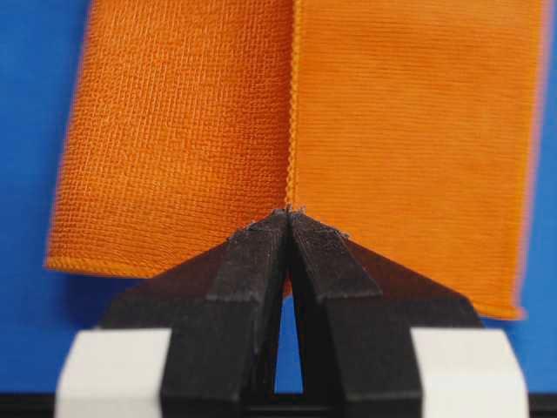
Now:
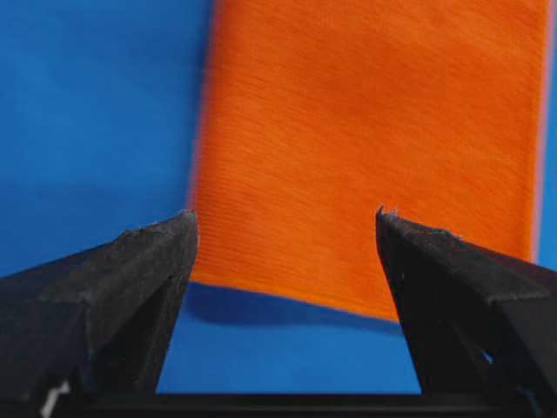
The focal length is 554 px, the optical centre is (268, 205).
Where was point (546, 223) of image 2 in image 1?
[543, 207]
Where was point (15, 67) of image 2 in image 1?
out of view
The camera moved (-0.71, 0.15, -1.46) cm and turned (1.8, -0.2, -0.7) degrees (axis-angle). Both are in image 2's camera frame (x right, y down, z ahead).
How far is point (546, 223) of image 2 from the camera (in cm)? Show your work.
In image 1: (543, 207)
Lens distortion: small
Corrected for the turn = (543, 207) rotated by (-1.8, 0.2, 0.7) degrees = (545, 228)
Parallax in y = 228 − 223 = 5 px, too small to triangulate
Depth ≈ 23.3 cm
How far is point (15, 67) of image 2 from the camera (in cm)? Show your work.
In image 1: out of view, so can't triangulate
Depth ≈ 23.6 cm
